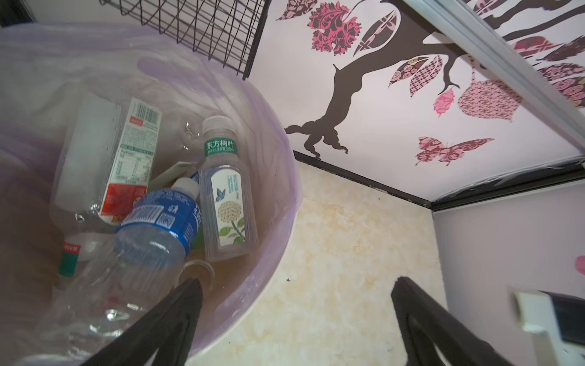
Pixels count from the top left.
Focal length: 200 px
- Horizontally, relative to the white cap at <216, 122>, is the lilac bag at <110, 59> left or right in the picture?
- left
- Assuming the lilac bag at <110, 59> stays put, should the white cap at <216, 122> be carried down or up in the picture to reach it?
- up
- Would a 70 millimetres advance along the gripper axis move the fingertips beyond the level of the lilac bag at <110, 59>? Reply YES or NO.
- NO
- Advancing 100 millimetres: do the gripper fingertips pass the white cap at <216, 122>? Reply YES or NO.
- NO
